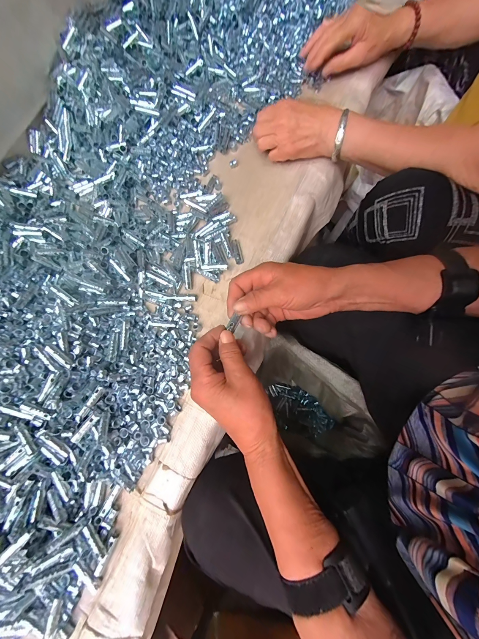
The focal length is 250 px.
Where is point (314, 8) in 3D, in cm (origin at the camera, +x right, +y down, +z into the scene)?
(14.2, -59.1, 46.8)

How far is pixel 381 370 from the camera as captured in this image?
361mm

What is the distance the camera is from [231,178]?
42.1 centimetres

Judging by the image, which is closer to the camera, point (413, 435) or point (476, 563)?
point (476, 563)

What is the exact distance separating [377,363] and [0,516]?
49.9cm

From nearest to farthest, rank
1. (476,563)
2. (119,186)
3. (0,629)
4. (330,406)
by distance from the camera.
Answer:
(476,563)
(0,629)
(119,186)
(330,406)

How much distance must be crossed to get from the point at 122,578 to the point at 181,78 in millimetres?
797

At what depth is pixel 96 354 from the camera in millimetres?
332

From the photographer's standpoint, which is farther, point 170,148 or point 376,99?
point 376,99

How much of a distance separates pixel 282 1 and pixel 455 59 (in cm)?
33.9

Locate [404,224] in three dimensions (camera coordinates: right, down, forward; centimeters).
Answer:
(20.9, -12.0, 31.2)

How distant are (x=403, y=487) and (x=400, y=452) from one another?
4.1cm

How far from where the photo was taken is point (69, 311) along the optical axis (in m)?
0.327

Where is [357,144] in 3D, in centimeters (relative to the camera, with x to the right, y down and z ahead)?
(16.9, -25.1, 35.4)

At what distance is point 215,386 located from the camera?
234mm

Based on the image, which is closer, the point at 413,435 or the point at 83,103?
the point at 413,435

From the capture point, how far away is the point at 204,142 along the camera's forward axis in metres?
0.433

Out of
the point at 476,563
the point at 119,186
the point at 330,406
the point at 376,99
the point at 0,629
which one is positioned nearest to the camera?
the point at 476,563

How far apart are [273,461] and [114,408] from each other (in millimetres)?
214

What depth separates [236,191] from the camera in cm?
41.1

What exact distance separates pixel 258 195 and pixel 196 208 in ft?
0.337

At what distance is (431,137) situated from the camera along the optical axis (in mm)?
313

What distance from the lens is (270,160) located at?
1.346 ft
